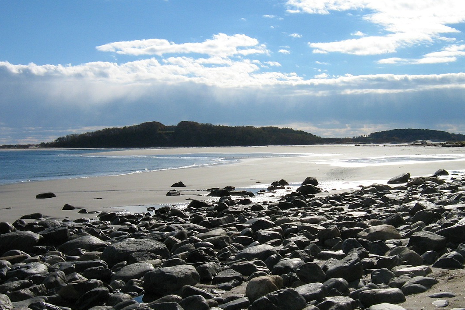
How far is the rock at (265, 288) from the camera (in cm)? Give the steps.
Endpoints: (245, 295), (282, 278)
Real size: about 40.8 cm
Size in the image = sqrt((282 - 245)^2 + (295 - 278)^2) = 41 px
Focal length: about 430 px
Depth = focal length * real size / size in the image = 430 * 40.8 / 41 = 427.9 cm
